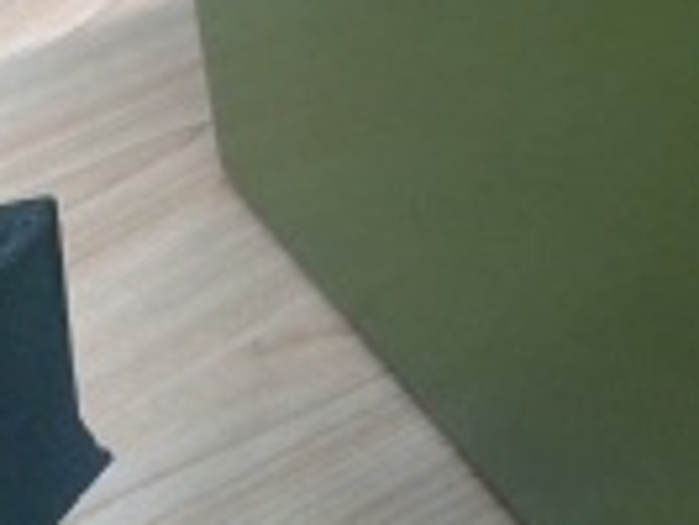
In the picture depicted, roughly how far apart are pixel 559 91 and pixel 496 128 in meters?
0.015

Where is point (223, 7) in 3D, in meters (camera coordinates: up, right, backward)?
(0.042, -0.020, -0.190)

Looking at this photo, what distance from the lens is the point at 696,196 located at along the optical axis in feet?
0.345

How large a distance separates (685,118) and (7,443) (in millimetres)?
63

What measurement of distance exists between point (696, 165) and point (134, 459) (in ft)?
0.389

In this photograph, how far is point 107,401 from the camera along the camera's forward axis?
0.656 ft

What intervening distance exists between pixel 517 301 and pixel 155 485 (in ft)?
0.244

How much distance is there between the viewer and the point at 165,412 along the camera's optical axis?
198 millimetres

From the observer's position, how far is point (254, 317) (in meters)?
0.211

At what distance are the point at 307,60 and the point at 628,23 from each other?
2.94 inches

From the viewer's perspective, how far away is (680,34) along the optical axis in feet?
0.319

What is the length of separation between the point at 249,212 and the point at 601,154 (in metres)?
0.121

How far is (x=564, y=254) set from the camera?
0.131 meters

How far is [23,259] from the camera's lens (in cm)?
8.9

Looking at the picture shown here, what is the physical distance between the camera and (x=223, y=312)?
0.212 metres

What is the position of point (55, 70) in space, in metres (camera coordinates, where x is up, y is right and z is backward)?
(0.043, -0.065, -0.259)

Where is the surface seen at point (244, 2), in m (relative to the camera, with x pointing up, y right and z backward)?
(0.041, -0.016, -0.181)

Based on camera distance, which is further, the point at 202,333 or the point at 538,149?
the point at 202,333

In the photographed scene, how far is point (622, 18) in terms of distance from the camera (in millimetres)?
103
